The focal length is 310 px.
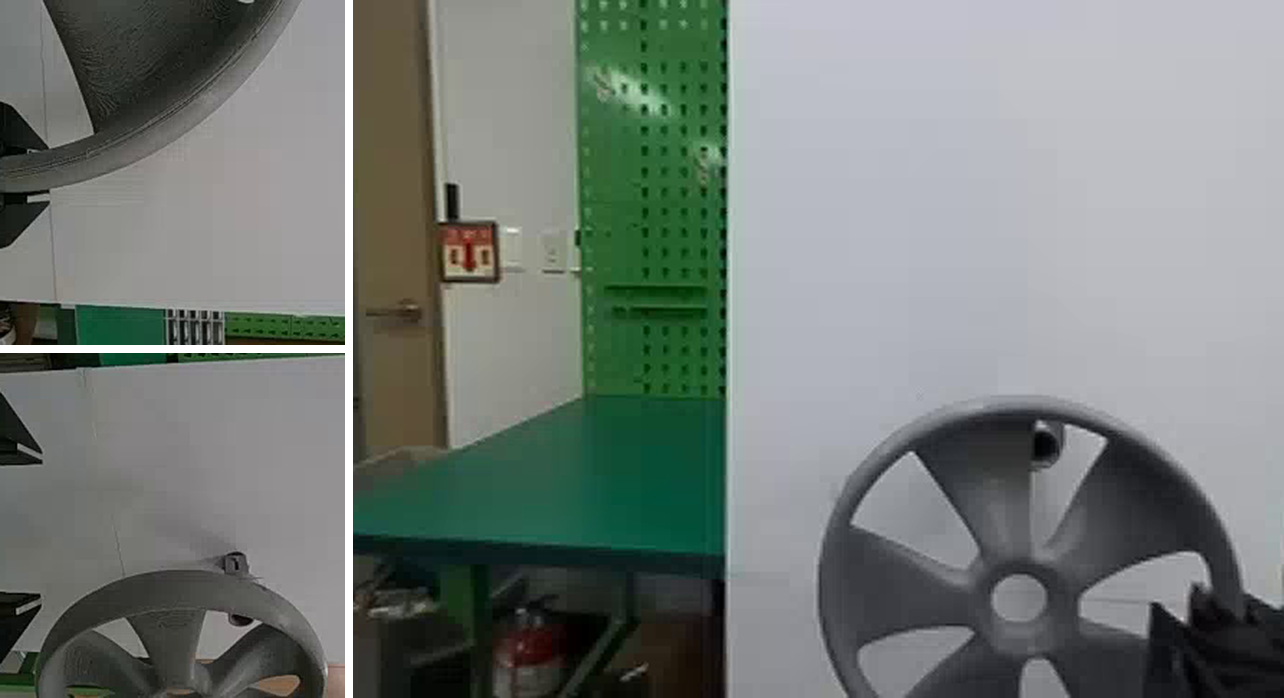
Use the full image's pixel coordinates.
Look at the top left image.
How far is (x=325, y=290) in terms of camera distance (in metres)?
0.370

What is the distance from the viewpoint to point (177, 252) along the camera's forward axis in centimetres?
38.8

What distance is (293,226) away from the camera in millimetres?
368

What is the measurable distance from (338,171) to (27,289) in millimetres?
426

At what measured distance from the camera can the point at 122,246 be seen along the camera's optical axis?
397 mm

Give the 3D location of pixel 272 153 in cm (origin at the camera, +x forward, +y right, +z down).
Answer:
(36.3, 11.7, -2.3)

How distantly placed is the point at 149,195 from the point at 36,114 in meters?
0.177

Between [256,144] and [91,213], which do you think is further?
[91,213]

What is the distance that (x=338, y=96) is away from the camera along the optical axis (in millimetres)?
350

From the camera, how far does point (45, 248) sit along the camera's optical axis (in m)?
0.411

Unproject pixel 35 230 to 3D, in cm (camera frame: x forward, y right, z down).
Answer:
(41.1, -18.2, 7.7)

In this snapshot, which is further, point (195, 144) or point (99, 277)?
point (99, 277)

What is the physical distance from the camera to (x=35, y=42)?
0.388 m

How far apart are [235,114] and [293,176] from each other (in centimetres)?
10.0

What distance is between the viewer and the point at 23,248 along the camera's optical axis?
1.360 feet

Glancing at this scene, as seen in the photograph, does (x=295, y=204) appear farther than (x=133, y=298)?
No

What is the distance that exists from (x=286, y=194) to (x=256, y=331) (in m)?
1.143
